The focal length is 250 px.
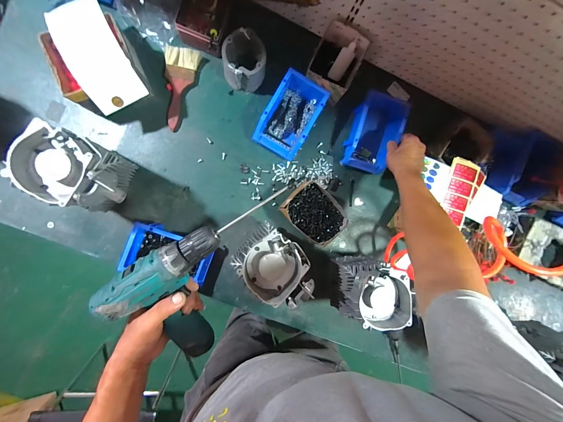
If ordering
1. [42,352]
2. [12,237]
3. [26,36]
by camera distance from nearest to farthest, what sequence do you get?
[26,36], [12,237], [42,352]

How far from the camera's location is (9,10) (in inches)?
22.54

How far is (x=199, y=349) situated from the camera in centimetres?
40.3

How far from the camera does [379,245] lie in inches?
27.61

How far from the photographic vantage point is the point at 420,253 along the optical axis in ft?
1.262

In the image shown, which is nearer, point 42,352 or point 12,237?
point 12,237

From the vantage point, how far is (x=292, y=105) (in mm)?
655

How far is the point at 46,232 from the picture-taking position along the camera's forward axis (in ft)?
1.941

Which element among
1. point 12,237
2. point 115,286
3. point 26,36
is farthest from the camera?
point 12,237

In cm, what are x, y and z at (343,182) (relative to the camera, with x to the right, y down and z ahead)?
(17.1, -7.8, 68.2)

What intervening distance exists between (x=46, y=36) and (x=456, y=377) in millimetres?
836

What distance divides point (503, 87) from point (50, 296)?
207.6 cm

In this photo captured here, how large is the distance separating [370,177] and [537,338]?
2.038 ft

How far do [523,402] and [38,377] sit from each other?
2.096 m

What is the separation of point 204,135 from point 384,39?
0.497 meters

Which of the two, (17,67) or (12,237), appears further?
(12,237)

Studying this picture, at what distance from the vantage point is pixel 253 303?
662 millimetres

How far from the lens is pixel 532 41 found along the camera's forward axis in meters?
0.470

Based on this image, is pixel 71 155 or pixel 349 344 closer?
pixel 71 155

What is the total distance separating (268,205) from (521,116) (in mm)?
711

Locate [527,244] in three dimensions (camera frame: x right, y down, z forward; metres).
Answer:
(0.694, 0.095, 0.698)

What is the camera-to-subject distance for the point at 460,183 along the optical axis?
2.018 ft

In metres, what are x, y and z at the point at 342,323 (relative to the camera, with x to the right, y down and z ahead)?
(0.168, 0.307, 0.677)
